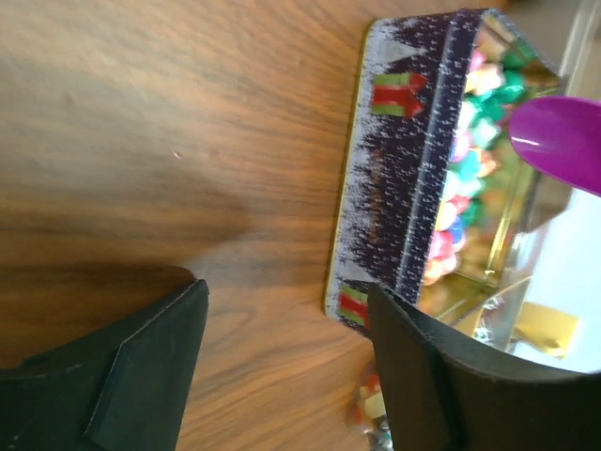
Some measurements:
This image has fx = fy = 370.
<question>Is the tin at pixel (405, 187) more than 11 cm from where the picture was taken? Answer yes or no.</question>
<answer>yes</answer>
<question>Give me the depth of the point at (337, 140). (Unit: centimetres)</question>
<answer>about 18.7 cm</answer>
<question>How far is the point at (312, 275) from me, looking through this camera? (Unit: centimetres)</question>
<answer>about 20.5 cm</answer>
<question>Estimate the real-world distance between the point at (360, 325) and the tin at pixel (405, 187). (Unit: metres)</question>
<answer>about 0.081 m</answer>
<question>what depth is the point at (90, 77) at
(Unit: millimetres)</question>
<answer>about 103 mm</answer>
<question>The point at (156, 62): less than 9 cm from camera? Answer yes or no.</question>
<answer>no</answer>
